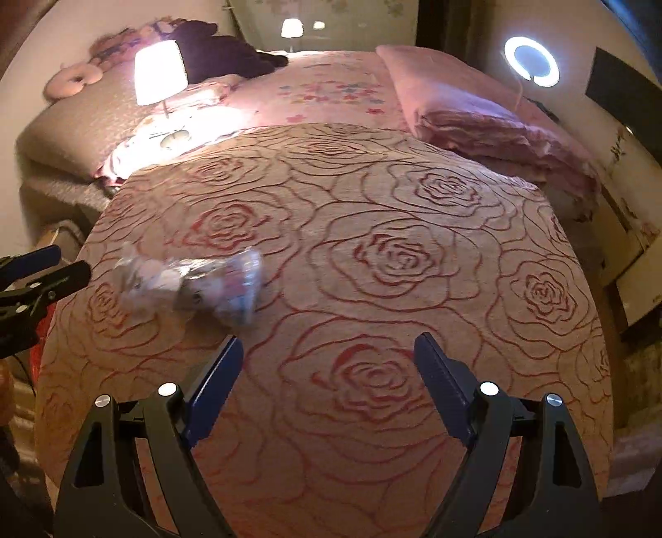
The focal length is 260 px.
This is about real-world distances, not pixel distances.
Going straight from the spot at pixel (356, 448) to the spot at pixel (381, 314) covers 9 centimeters.
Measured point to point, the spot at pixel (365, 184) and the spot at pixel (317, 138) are 13 centimeters apart.
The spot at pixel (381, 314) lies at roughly 17 centimeters from the camera.
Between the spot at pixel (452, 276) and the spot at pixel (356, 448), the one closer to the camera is the spot at pixel (356, 448).
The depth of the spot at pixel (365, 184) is 24 centimeters.
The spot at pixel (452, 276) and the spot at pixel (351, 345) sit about 10 centimeters from each other.
